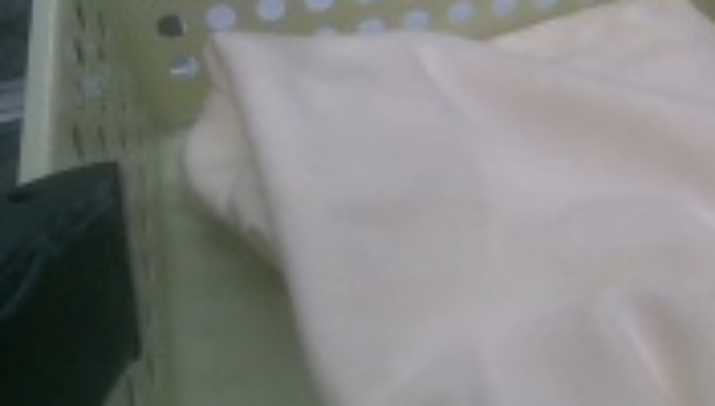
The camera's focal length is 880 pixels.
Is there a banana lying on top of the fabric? No, there's no banana there.
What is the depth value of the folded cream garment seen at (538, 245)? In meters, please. 0.21
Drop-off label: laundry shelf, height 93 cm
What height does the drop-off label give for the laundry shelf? The label gives a height of 93 cm.
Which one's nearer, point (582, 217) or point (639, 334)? point (639, 334)
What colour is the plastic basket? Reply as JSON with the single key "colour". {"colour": "pale green"}
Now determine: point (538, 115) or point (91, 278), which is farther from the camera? point (538, 115)
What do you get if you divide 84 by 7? It's 12.
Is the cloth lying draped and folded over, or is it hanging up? The cloth is lying draped and folded over.
